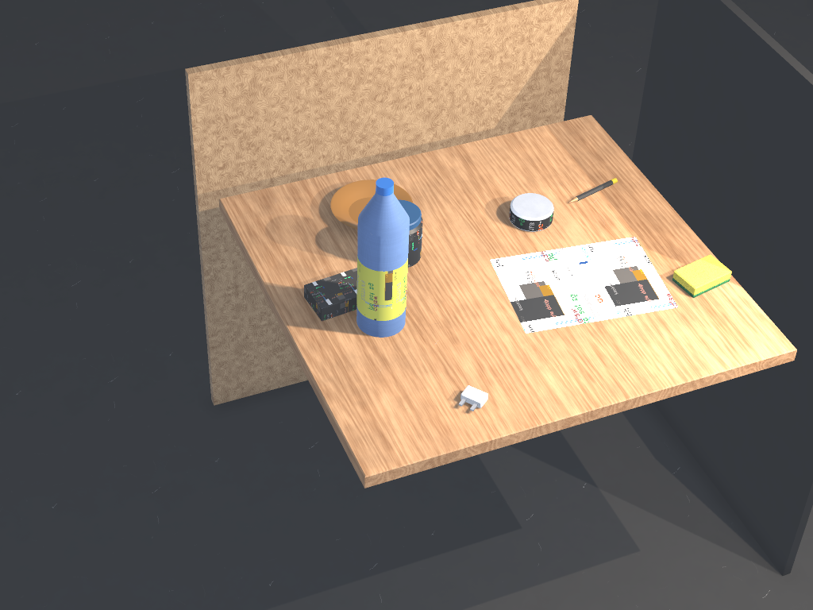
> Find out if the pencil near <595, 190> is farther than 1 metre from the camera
Yes
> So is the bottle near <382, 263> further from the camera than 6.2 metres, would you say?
No
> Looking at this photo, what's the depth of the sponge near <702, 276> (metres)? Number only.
2.76
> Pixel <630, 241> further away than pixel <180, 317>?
No
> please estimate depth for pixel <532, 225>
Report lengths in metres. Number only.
2.86
